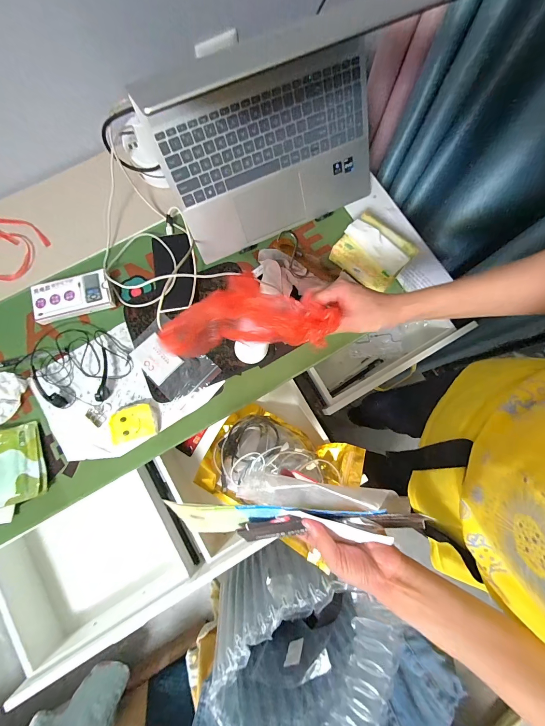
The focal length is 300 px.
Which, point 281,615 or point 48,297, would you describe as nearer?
point 281,615

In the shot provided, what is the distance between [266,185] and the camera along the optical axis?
1.702 ft

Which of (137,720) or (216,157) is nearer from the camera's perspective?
(216,157)

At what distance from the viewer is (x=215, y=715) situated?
1.337 ft

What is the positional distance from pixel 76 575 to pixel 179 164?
786 millimetres

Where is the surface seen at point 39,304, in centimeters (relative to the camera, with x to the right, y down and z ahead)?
(-41.5, -10.4, 52.6)

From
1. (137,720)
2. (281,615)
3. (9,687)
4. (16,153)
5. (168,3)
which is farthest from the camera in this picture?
(9,687)

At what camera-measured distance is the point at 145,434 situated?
0.50 m

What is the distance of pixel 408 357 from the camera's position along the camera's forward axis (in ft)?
1.87

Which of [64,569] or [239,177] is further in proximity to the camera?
[64,569]

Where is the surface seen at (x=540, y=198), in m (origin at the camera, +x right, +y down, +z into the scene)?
(0.505, -0.311, 0.557)

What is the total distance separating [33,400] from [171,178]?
17.56 inches

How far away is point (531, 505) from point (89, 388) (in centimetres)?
59.9

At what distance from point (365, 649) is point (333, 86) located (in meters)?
0.81

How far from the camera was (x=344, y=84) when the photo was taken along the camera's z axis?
1.546 feet

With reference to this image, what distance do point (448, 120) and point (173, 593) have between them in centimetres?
97.3

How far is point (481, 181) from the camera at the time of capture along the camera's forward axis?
22.51 inches

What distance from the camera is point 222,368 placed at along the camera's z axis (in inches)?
20.66

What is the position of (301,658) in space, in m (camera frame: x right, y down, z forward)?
(0.045, 0.468, 0.468)

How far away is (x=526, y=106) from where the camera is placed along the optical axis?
1.524 feet

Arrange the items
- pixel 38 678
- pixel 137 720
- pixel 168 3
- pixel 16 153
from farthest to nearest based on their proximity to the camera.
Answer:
pixel 137 720 > pixel 16 153 > pixel 168 3 > pixel 38 678

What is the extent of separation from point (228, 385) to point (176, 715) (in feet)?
3.77

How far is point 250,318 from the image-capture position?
0.36 meters
